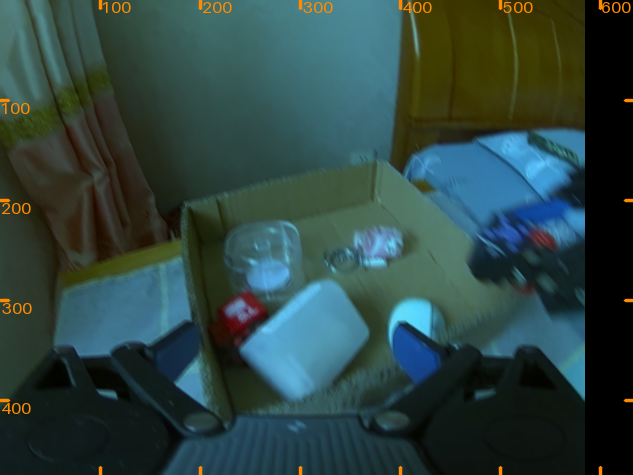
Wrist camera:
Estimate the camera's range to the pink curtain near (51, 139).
42.0 centimeters.

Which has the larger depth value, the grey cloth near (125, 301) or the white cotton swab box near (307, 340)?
The grey cloth.

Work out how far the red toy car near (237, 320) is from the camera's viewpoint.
25.7 centimeters.

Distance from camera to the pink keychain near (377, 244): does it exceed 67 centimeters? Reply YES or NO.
NO.

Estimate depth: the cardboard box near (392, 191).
39.2 centimeters.

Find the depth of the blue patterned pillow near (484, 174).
69.1 centimeters.

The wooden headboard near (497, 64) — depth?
68.5 centimeters.

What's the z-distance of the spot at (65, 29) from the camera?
36.8 centimeters.

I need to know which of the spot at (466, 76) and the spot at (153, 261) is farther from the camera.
The spot at (466, 76).

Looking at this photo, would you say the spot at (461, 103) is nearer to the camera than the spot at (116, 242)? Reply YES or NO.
NO.

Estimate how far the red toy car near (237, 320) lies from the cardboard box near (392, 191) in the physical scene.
25.0 centimeters.

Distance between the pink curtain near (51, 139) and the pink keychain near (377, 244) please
53.1 centimeters.

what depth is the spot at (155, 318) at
31.4 centimeters.

